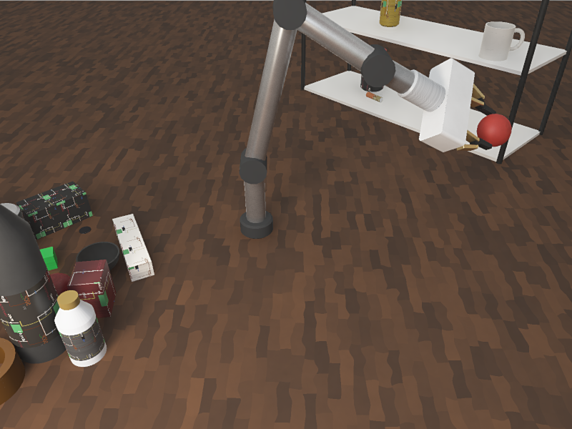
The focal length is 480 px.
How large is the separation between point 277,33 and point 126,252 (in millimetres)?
510

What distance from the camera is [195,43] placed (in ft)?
7.45

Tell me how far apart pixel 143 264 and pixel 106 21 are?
2.16m

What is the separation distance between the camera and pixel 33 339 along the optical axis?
0.75 meters

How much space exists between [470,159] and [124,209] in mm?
933

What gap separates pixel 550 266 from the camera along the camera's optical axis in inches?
38.18

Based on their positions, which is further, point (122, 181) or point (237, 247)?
point (122, 181)

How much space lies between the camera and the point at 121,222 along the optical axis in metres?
1.04

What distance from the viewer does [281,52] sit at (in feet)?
2.71

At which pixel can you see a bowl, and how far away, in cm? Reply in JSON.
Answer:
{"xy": [100, 253], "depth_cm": 99.3}

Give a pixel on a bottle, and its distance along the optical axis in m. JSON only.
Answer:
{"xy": [79, 329], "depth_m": 0.734}

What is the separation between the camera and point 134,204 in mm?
1164

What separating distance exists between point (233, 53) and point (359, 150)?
1023mm

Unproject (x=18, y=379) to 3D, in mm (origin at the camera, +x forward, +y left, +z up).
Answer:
(746, 417, -258)

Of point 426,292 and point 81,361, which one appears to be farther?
point 426,292

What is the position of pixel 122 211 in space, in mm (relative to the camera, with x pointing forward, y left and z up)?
(1137, 389, 6)

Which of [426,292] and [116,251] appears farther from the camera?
[116,251]

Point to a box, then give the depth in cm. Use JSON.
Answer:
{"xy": [94, 285], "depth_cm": 81.9}

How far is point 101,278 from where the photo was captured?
0.83 meters

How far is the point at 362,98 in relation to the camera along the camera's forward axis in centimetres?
167.7
